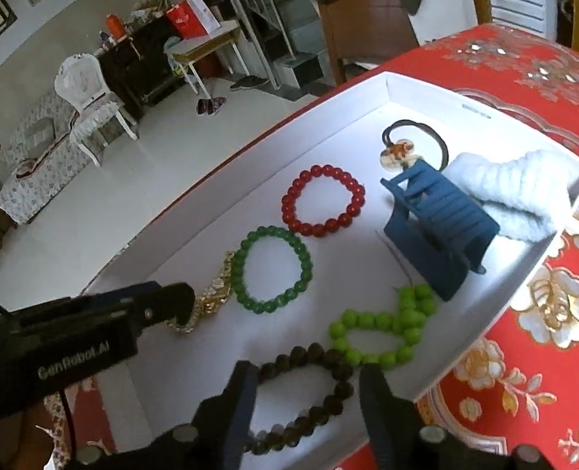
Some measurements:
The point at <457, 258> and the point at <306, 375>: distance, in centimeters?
10.1 centimetres.

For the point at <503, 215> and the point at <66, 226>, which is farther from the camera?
The point at <66, 226>.

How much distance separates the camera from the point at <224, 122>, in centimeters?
209.4 centimetres.

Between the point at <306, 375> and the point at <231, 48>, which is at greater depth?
The point at <231, 48>.

